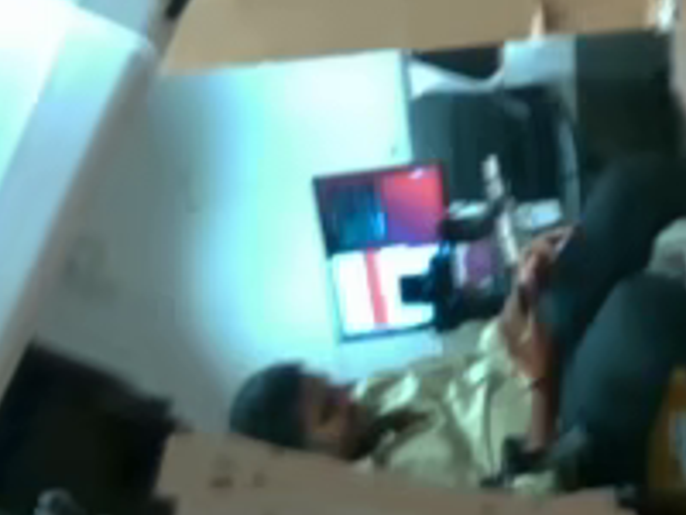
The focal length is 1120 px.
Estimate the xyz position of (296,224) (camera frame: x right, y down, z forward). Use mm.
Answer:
(-148, -117, 3899)

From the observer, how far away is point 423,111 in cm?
340.6

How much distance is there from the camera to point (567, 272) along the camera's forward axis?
1.960 metres

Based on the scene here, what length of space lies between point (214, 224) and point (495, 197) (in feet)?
3.843

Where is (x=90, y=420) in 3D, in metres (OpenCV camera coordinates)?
(-0.091, 0.059, 0.427)

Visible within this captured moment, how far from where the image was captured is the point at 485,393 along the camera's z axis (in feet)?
6.431

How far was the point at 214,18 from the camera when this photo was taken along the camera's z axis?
0.919 meters

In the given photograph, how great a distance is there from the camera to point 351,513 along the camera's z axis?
42.9 centimetres

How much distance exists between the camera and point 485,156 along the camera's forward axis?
3.331 meters

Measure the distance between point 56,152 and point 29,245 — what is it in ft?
0.111

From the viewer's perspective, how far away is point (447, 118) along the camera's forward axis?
3.371 m

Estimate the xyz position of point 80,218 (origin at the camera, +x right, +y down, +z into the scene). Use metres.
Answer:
(-0.079, -0.013, 0.354)

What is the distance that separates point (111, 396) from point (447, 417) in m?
1.578

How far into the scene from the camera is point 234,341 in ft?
13.506

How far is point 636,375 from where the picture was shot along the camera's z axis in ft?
5.903
